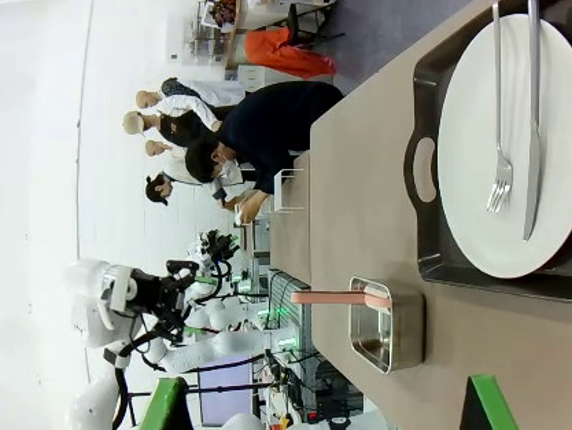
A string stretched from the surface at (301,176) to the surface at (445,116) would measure 181.4 cm.
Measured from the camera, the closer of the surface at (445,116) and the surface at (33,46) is the surface at (445,116).
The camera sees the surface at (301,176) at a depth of 237.4 cm.
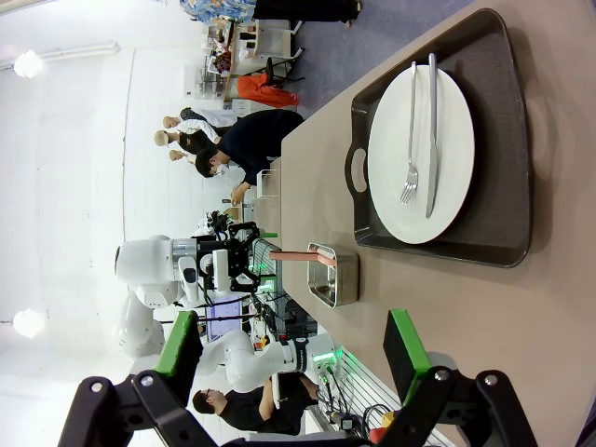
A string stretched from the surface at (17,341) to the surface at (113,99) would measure 372.5 cm.
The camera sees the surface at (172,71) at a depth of 397.8 cm.
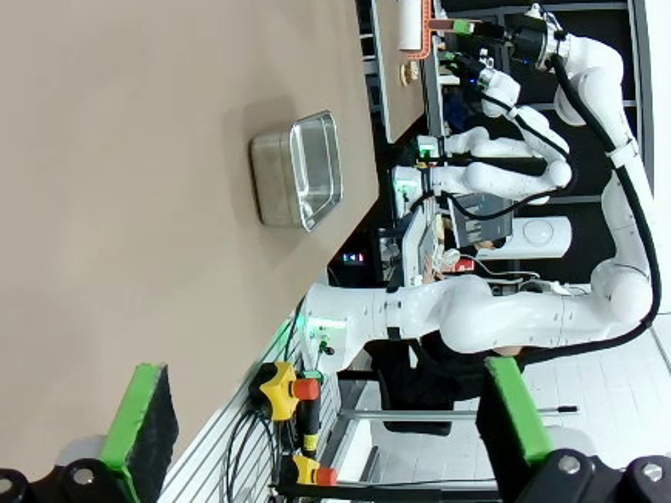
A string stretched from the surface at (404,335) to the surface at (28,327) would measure 91.9 cm.
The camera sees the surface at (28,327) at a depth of 30.2 cm.
